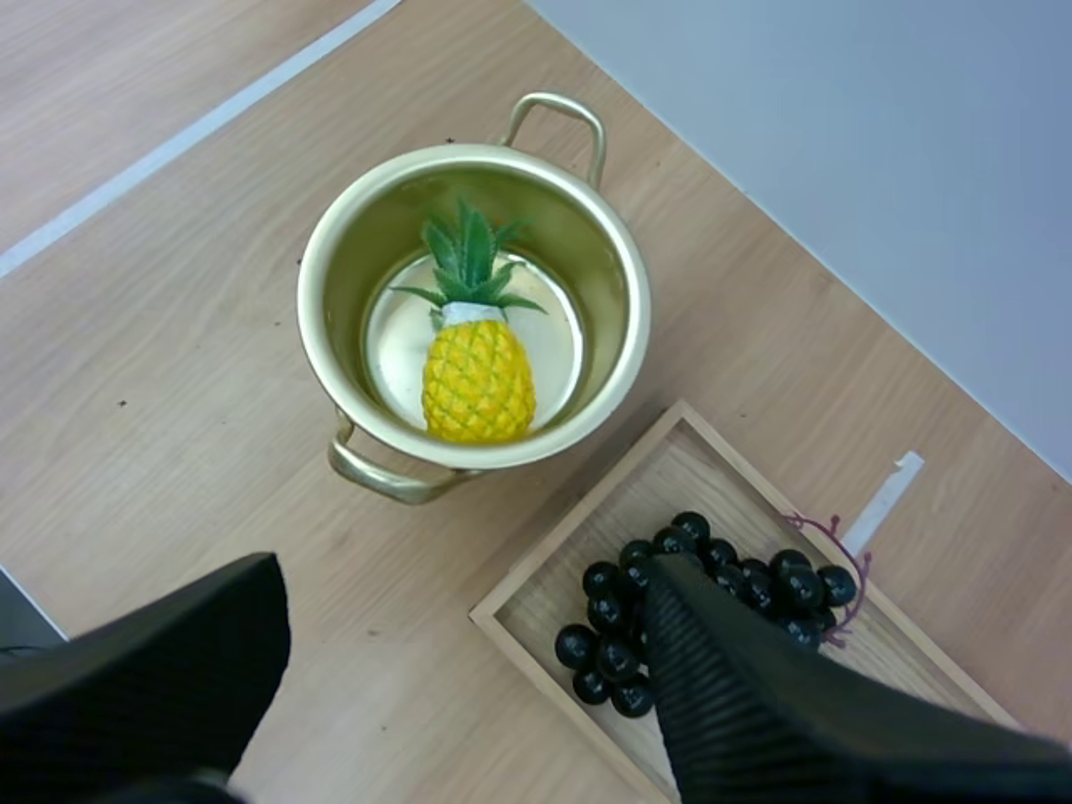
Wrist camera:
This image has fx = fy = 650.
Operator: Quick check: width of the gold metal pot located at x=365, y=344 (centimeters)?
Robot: 16.3 cm
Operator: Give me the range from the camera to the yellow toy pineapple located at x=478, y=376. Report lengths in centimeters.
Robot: 30.8 cm
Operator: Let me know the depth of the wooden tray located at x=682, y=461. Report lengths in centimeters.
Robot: 36.0 cm
